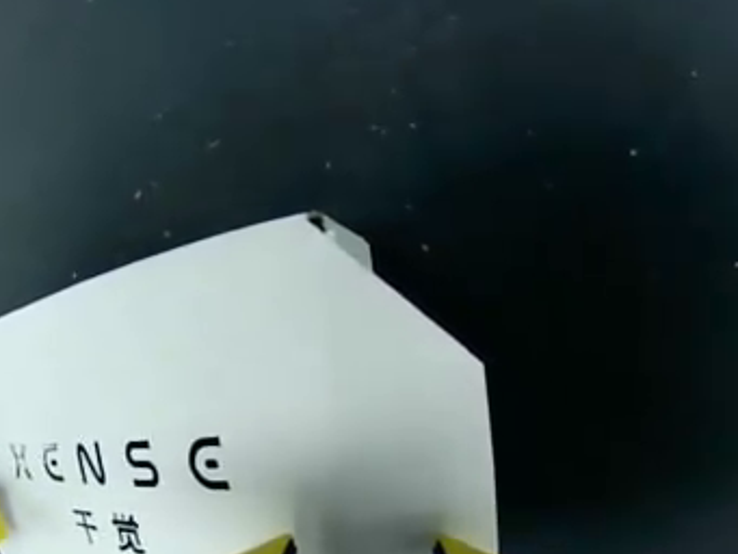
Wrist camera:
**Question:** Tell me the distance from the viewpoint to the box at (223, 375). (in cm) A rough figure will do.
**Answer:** about 12 centimetres

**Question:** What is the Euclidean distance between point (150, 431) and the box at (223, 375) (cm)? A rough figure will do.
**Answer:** about 4 centimetres

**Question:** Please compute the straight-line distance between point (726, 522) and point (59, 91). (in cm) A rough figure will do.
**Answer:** about 37 centimetres

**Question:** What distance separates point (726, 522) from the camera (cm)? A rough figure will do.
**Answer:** about 11 centimetres

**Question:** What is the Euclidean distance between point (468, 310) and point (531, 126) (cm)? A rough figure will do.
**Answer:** about 6 centimetres

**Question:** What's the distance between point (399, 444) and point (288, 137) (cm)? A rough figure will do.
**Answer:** about 11 centimetres

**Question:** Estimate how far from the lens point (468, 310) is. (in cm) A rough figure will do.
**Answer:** about 14 centimetres

